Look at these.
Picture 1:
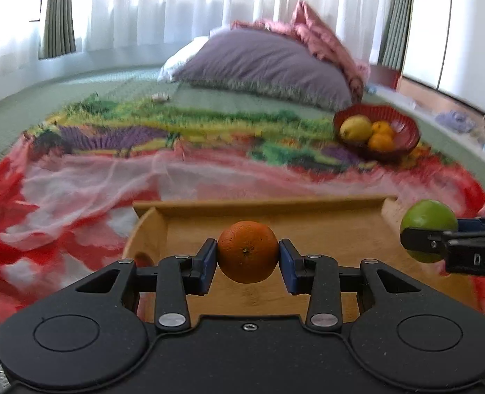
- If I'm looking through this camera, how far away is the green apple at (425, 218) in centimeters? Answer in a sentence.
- The distance between the lens and the green apple at (425, 218) is 17.3 centimetres.
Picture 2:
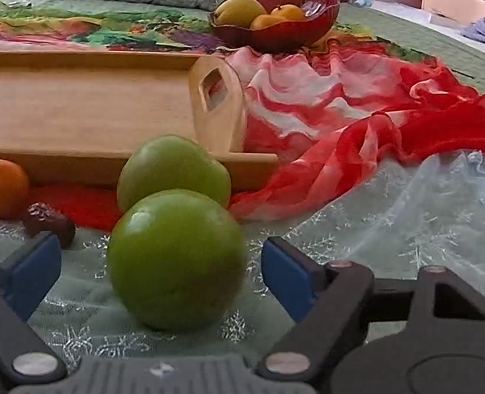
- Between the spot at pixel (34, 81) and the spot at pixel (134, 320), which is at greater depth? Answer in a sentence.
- Depth comparison of the spot at pixel (34, 81) and the spot at pixel (134, 320): the farther is the spot at pixel (34, 81).
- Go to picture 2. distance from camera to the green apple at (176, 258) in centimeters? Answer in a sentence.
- The scene depth at the green apple at (176, 258) is 15.0 centimetres.
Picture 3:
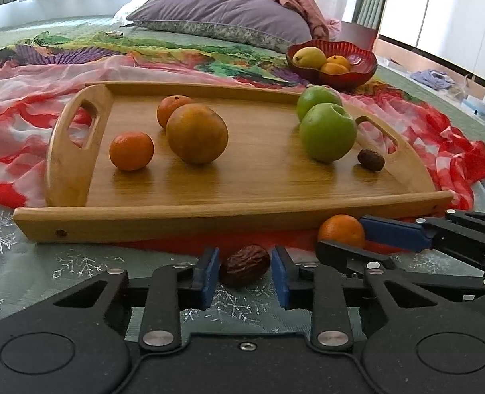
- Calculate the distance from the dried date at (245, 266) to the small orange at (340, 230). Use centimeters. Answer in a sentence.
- Between the dried date at (245, 266) and the small orange at (340, 230), the distance is 7.0 centimetres.
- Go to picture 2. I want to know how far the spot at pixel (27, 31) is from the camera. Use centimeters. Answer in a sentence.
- By my estimate, the spot at pixel (27, 31) is 56.2 centimetres from the camera.
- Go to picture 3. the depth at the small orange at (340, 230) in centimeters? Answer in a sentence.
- Seen from the camera, the small orange at (340, 230) lies at a depth of 18.9 centimetres.
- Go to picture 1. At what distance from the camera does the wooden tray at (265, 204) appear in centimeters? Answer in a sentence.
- The wooden tray at (265, 204) appears at a camera distance of 31.5 centimetres.
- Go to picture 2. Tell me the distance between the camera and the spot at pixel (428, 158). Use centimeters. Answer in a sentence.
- The range from the camera to the spot at pixel (428, 158) is 32.2 centimetres.
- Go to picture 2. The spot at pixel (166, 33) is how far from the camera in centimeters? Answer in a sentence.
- From where the picture was taken, the spot at pixel (166, 33) is about 60.3 centimetres away.
